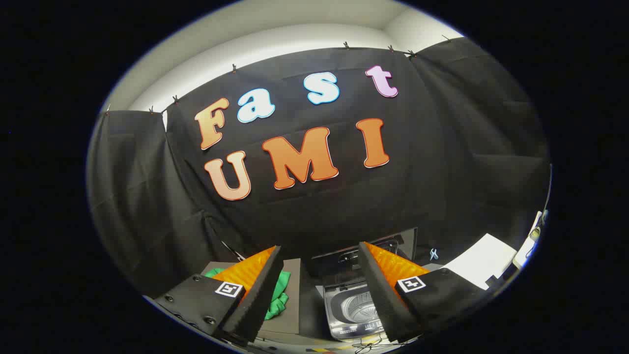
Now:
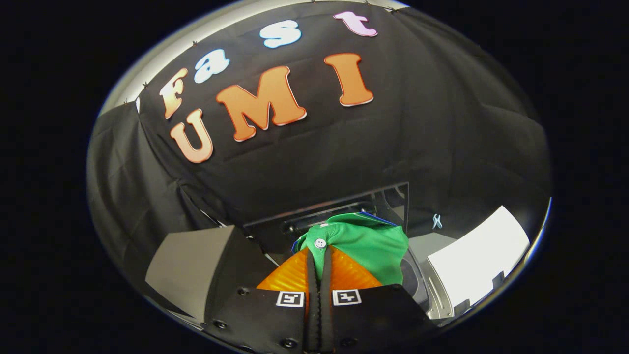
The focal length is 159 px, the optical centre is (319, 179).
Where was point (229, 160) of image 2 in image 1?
[265, 203]
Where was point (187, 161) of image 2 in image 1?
[218, 196]
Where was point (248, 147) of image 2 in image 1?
[284, 195]
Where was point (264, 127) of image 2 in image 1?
[303, 180]
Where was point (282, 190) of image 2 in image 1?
[308, 232]
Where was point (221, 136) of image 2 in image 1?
[260, 181]
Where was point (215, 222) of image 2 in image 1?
[234, 253]
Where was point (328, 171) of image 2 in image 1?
[350, 219]
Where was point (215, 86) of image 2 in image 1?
[260, 131]
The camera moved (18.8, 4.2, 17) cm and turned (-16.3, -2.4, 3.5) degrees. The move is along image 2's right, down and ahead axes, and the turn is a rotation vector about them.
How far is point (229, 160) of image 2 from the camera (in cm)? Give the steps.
In image 1: (265, 203)
Lens distortion: too large to triangulate
Estimated depth ~ 74.0 cm
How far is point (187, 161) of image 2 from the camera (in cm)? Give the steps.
In image 1: (218, 196)
Lens distortion: too large to triangulate
Estimated depth ~ 70.7 cm
